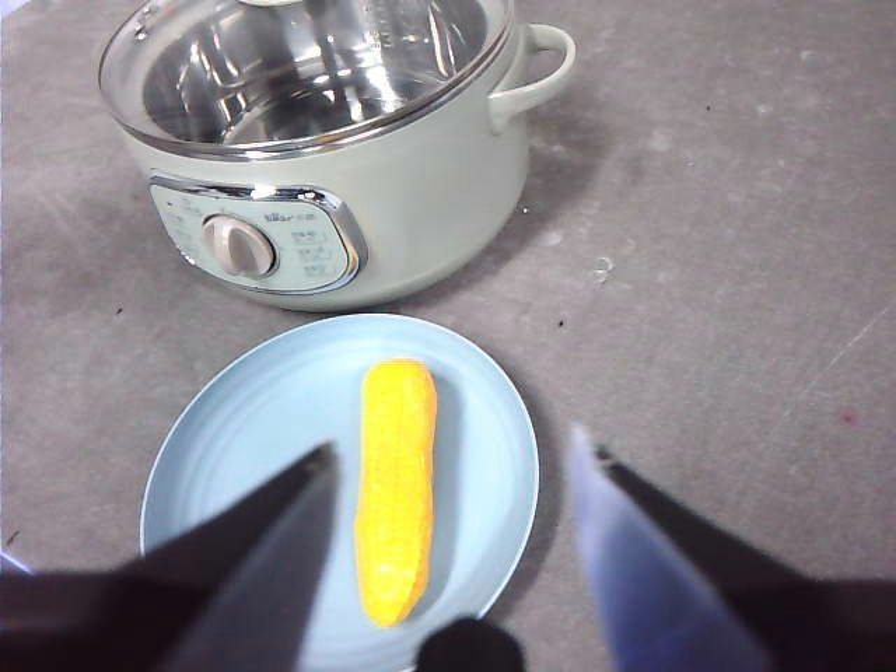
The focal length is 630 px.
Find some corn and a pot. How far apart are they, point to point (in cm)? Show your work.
Corn: at (394, 521), depth: about 29.4 cm
Pot: at (328, 147), depth: about 30.0 cm
Gap across the image: about 17.9 cm
Depth gap = 30.0 - 29.4 = 0.6 cm
Total distance = sqrt(gap across the image^2 + depth gap^2) = sqrt(17.9^2 + 0.6^2) = 17.9 cm
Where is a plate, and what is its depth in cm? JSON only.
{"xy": [287, 398], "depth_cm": 36.9}
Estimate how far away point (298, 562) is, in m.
0.103
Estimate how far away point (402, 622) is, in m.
0.291
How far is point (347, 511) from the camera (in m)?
0.326
